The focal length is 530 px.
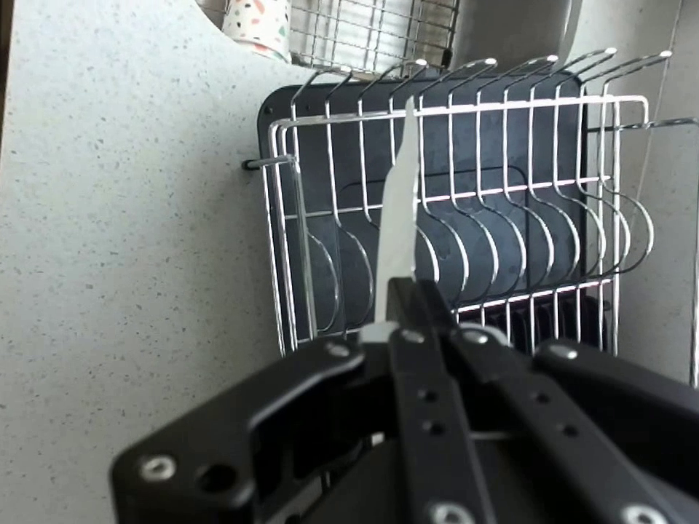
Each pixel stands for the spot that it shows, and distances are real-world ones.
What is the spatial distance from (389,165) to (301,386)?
1.203 ft

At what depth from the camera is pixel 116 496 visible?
0.077 metres

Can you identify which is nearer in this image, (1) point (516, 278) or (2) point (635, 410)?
(2) point (635, 410)

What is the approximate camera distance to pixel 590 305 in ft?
1.772

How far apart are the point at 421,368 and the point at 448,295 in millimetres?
378

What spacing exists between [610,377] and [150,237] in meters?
0.395

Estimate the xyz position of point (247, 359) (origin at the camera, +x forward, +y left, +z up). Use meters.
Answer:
(0.485, 0.094, -0.090)

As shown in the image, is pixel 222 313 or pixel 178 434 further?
pixel 222 313

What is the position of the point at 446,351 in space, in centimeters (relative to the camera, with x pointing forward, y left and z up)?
(13.3, -2.4, -2.2)

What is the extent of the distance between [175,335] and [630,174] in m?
0.552

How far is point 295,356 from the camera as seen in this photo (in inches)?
4.69

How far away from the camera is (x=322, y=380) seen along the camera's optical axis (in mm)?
111

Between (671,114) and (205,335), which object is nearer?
(205,335)

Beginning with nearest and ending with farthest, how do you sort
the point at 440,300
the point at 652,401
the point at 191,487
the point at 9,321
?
the point at 191,487, the point at 652,401, the point at 440,300, the point at 9,321

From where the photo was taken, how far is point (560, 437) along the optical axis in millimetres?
90

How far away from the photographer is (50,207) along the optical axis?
0.408 m

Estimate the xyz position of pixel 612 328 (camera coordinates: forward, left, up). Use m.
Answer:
(0.548, -0.260, -0.066)

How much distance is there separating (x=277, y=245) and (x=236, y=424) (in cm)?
32.7

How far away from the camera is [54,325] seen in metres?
0.421

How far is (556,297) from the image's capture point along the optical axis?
518mm

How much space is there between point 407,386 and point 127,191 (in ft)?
1.267

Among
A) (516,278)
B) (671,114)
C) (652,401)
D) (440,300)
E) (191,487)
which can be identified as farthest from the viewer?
(671,114)

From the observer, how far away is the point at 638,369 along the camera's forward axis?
0.121 meters
